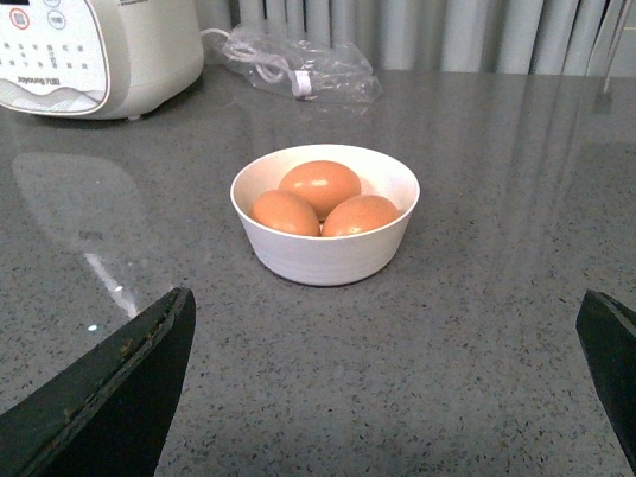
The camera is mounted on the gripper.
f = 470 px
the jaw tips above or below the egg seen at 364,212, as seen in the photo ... below
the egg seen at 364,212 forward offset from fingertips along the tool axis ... 16.2 centimetres
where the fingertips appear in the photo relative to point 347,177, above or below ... below
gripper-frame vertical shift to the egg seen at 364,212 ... down: 7.8 centimetres
